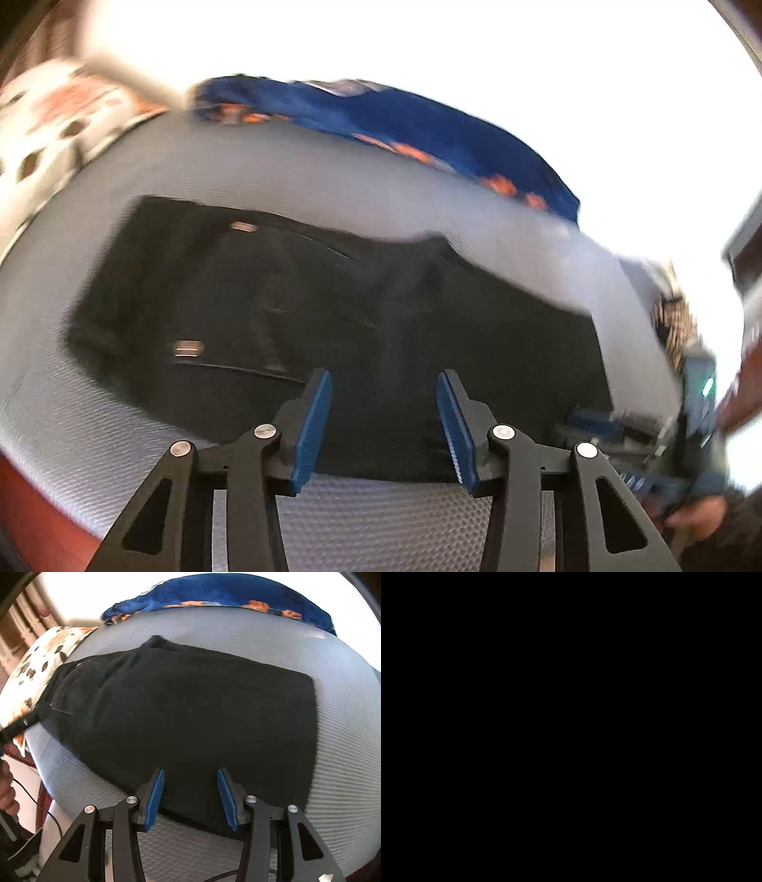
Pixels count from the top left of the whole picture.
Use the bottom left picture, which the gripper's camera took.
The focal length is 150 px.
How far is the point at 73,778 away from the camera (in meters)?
0.155

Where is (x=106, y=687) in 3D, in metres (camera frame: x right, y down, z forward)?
(-0.130, -0.071, 0.195)

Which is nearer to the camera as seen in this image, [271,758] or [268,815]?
[268,815]

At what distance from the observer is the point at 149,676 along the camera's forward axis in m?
0.183

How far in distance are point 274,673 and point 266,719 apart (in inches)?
2.96

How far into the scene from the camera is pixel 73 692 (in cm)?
20.0

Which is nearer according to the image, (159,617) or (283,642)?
(283,642)

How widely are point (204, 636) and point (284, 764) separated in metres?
0.242

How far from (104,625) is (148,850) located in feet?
2.570

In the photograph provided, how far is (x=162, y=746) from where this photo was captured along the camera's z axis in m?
0.145

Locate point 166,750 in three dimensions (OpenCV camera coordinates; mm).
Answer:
(-22, 17, 142)

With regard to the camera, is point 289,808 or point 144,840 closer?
point 289,808

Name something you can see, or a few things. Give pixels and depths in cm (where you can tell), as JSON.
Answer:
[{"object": "grey honeycomb-textured mat", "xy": [333, 715]}, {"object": "black denim pants", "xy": [190, 705], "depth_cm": 15.6}]

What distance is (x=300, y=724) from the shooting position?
0.406ft

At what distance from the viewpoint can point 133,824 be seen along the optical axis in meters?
0.063

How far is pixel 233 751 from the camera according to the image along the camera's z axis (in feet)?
0.425

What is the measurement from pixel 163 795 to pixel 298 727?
15.3cm

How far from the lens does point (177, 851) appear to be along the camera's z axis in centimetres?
10.3
